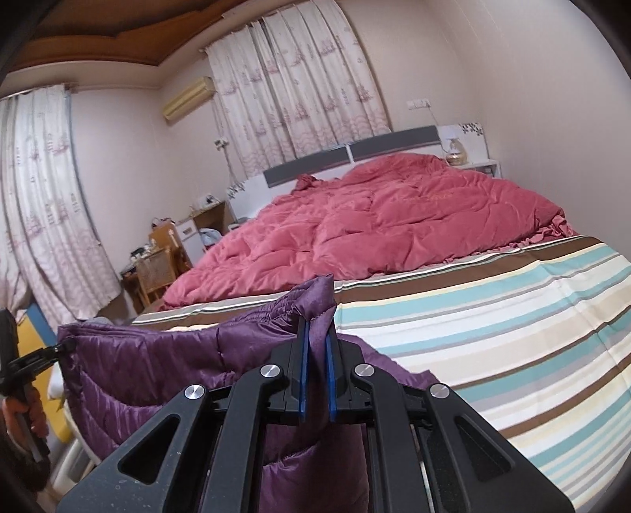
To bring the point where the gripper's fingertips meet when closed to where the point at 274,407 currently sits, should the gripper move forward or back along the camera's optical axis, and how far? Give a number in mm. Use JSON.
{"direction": "back", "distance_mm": 67}

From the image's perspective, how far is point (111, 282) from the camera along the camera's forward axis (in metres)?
1.551

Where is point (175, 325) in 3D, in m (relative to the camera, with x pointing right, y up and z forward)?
(-0.412, -0.181, 0.615)

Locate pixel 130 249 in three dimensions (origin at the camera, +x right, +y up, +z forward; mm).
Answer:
(-1816, 136, 1878)

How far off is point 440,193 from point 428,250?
450mm

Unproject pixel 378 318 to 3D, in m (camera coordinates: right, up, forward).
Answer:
(0.109, -0.094, 0.406)

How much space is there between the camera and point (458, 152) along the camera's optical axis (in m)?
1.903

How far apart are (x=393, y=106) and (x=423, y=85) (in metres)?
0.423

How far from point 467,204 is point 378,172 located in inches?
45.84

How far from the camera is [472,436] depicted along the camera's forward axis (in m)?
0.044

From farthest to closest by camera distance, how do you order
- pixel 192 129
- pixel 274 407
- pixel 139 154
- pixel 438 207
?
pixel 192 129 → pixel 139 154 → pixel 438 207 → pixel 274 407

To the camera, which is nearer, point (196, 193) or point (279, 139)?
point (279, 139)

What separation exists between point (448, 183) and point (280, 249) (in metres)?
0.831

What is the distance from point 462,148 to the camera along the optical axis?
1884 mm

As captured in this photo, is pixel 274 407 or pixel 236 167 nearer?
pixel 274 407

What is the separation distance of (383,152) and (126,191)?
2.621 metres

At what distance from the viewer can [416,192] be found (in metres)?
1.010

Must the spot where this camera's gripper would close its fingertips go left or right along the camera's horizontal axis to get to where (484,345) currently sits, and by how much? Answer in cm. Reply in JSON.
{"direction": "right", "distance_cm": 23.8}

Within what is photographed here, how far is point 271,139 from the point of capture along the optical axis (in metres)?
2.285

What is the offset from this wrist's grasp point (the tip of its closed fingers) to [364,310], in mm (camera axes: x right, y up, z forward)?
(88, -49, 305)

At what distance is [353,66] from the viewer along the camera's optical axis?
1.770 meters

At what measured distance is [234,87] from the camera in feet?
6.638

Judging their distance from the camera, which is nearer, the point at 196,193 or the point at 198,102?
the point at 198,102

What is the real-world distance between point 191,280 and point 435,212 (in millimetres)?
1016

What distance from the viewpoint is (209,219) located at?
8.671 ft

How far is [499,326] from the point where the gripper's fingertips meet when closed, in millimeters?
323

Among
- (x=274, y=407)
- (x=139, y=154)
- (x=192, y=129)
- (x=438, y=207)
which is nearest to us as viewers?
(x=274, y=407)
